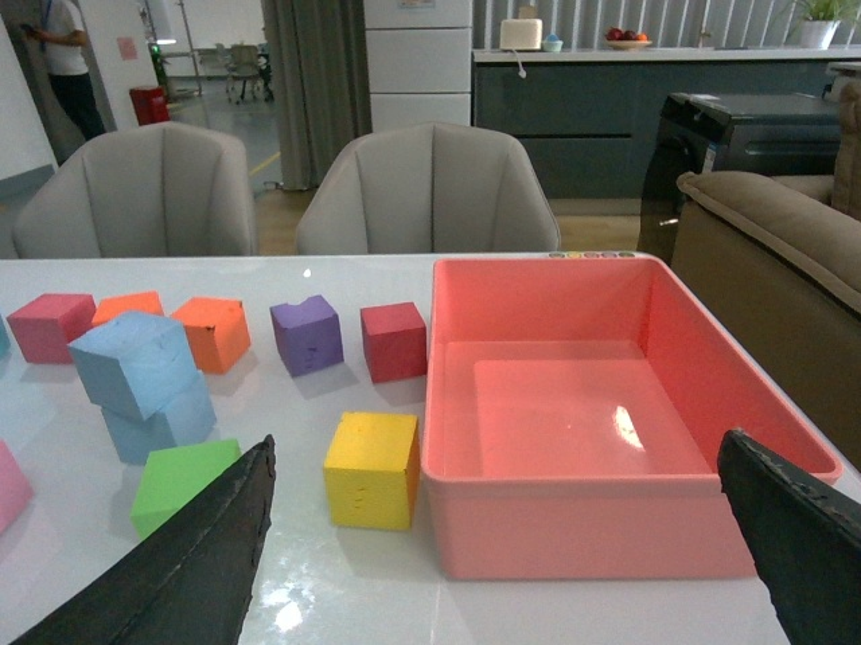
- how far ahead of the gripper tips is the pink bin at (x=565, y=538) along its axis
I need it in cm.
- 15 centimetres or so.
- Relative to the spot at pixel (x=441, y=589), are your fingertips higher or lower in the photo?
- In the photo, the fingertips appear higher than the spot at pixel (x=441, y=589).
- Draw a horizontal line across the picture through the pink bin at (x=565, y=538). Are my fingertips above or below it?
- In the picture, the fingertips are above the pink bin at (x=565, y=538).
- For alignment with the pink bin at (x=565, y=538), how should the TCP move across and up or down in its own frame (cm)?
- You'd move 8 centimetres right and 21 centimetres down.
